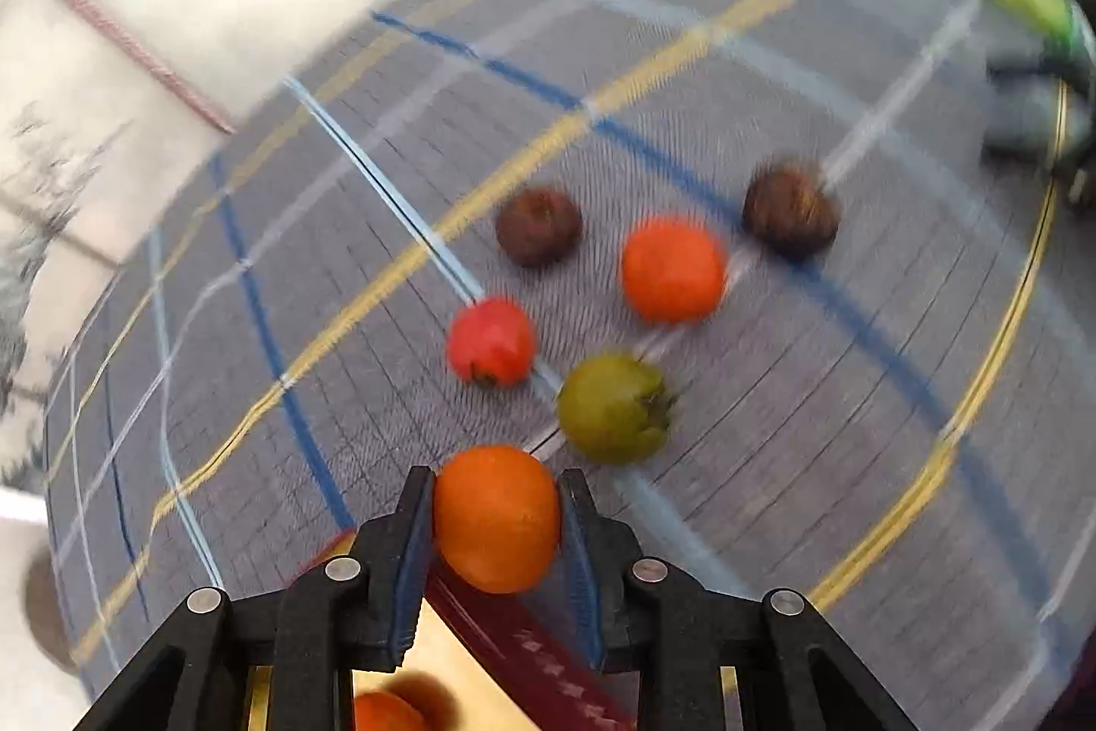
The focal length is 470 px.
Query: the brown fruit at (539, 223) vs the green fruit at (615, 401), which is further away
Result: Of the brown fruit at (539, 223) and the green fruit at (615, 401), the more remote from the camera is the brown fruit.
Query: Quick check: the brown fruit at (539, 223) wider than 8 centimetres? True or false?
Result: false
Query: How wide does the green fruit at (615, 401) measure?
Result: The estimated width of the green fruit at (615, 401) is 34 millimetres.
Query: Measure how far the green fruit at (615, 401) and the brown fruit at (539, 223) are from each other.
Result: The green fruit at (615, 401) and the brown fruit at (539, 223) sit about 82 millimetres from each other.
